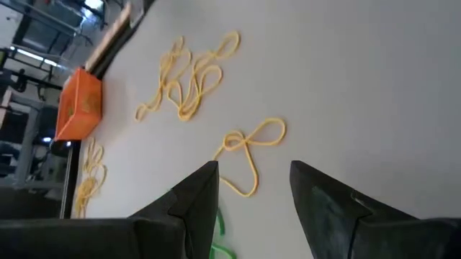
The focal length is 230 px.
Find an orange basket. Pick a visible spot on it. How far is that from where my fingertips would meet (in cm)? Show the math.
Where the fingertips would meet: at (254, 172), depth ≈ 11.0 cm
Orange basket: at (79, 111), depth ≈ 48.4 cm
Forward = object depth − fingertip depth = 48.4 − 11.0 = 37.4 cm
Right of the fingertips ≈ -33.1 cm
Down from the fingertips ≈ -6.1 cm
Total distance = √(forward² + right² + down²) = √(37.4² + (-33.1)² + (-6.1)²) = 50.3 cm
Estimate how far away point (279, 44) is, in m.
0.24
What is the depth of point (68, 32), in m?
3.92
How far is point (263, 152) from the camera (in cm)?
21.9
